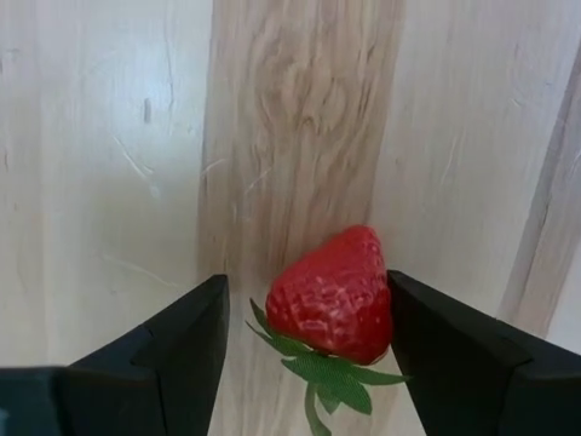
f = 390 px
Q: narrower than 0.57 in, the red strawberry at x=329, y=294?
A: no
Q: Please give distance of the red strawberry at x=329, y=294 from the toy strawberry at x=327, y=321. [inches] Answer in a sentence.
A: The distance separating the red strawberry at x=329, y=294 and the toy strawberry at x=327, y=321 is roughly 0.2 in.
